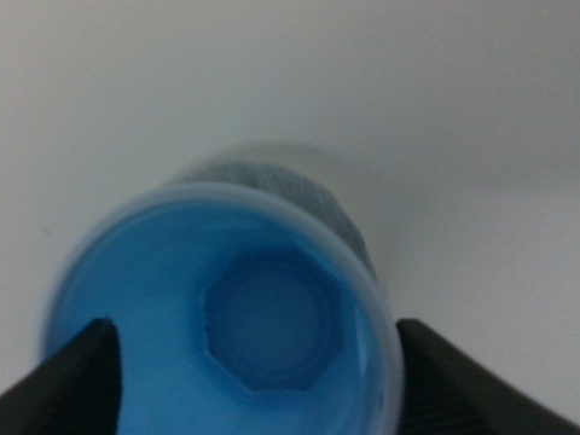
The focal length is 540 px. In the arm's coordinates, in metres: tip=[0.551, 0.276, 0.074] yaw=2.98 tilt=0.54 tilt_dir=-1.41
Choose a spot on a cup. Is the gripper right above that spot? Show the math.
Cup: at (233, 320)
Going straight down, the gripper lands at: (273, 349)
Offset right in the picture ≈ -0.013 m
Offset up in the picture ≈ 0.009 m
Picture right, in the arm's axes = (cos(yaw), sin(yaw)) = (cos(2.98), sin(2.98)) = (-0.987, 0.161)
Picture up, in the arm's axes = (-sin(yaw), cos(yaw)) = (-0.161, -0.987)
Move = offset right × picture right + offset up × picture up = -0.013 × (-0.987, 0.161) + 0.009 × (-0.161, -0.987) = (0.011, -0.011) m
Goal = tip + move = (0.551, 0.276) + (0.011, -0.011) = (0.562, 0.265) m
Length of the move = √(0.011² + (-0.011)²) = 0.016 m
Lined up (within 0.02 m)? 0.016 < 0.02, so yes
